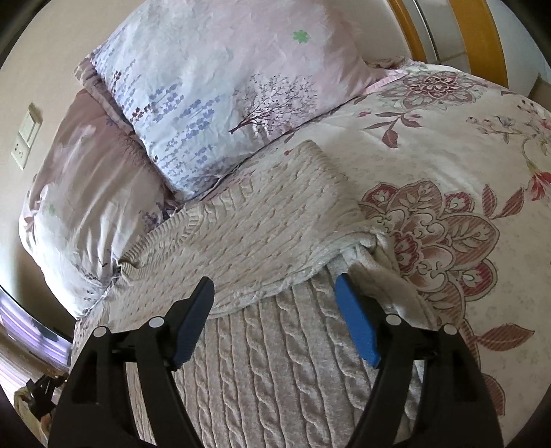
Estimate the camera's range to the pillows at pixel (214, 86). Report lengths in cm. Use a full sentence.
From the lens, the pillows at pixel (214, 86) is about 24.2 centimeters away.

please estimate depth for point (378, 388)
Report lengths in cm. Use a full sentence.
Seen from the camera, point (378, 388) lies at a depth of 4.1 centimeters.

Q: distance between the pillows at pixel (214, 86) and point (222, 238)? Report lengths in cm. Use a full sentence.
distance from the pillows at pixel (214, 86) to point (222, 238) is roughly 20.9 centimeters

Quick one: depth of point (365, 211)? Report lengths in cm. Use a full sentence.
In this image, the depth of point (365, 211) is roughly 15.5 centimeters.

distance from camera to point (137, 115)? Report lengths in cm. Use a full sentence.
From where the picture was taken, point (137, 115) is about 26.0 centimeters away.

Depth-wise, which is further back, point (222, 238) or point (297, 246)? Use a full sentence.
Comparing how far point (222, 238) and point (297, 246) are from the camera, the farther is point (222, 238).

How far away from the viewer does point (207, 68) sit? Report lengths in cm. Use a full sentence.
Point (207, 68) is at a depth of 22.6 centimeters.

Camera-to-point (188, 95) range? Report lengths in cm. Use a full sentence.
Along the camera's viewing axis, point (188, 95) is 24.5 centimeters out.

